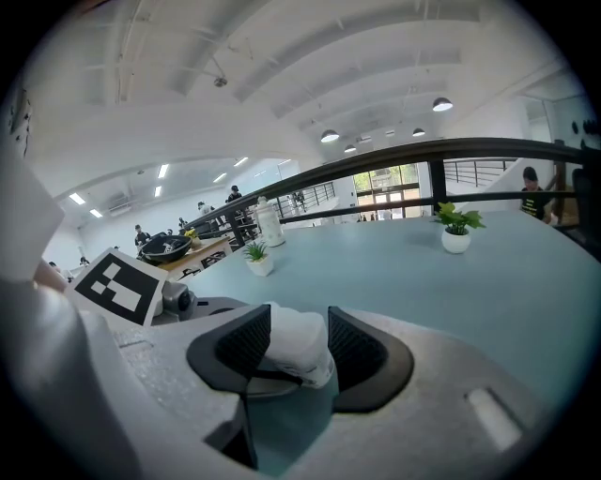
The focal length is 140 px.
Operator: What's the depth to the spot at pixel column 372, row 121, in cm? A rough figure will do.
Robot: about 390 cm
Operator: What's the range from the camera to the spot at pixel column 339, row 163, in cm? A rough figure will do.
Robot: about 57 cm
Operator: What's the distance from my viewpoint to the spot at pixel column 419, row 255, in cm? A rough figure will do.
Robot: about 24 cm
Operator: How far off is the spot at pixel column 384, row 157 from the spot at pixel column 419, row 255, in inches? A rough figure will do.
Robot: about 17 in
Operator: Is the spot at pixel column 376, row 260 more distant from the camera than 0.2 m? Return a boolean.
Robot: true
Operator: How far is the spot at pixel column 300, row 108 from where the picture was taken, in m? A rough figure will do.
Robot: about 3.40 m
